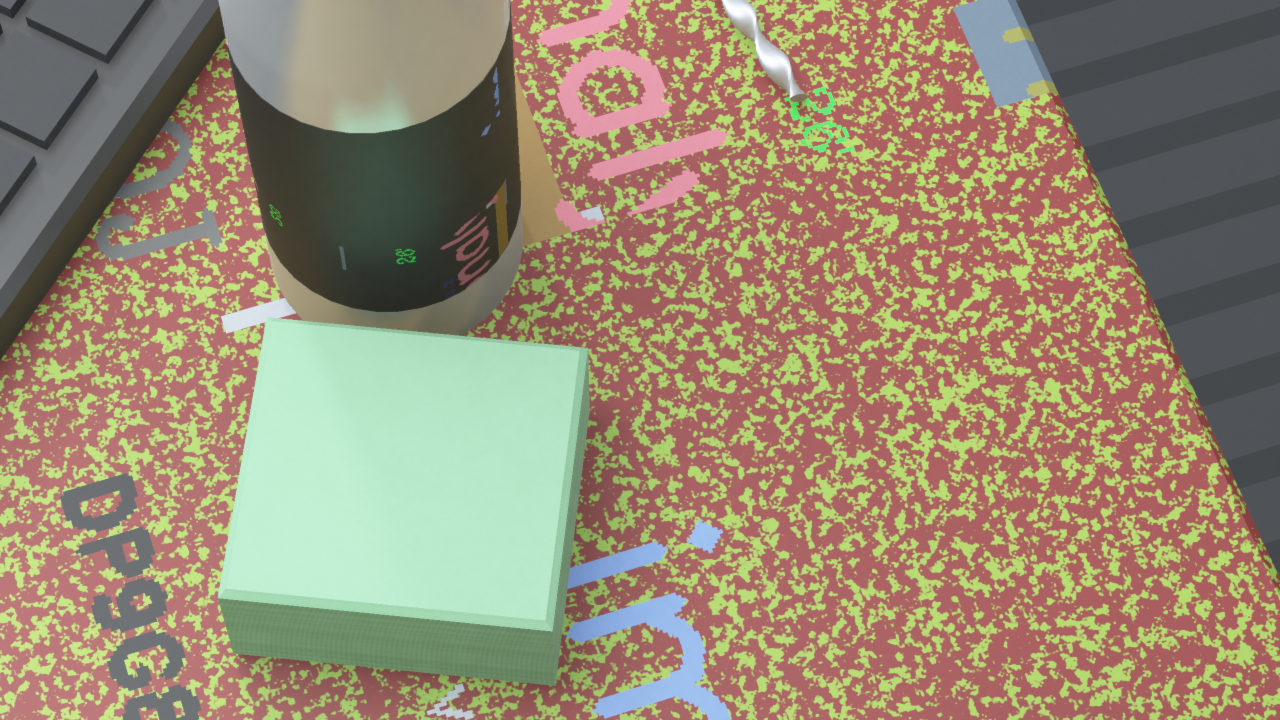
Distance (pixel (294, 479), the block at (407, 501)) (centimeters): 1.8
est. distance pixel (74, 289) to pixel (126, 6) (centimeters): 4.9
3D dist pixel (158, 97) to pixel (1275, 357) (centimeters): 77.1
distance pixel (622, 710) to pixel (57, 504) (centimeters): 9.8
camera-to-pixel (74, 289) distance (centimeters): 56.2
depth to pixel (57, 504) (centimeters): 54.4
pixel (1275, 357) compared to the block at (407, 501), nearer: block at (407, 501)
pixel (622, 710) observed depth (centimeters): 52.9
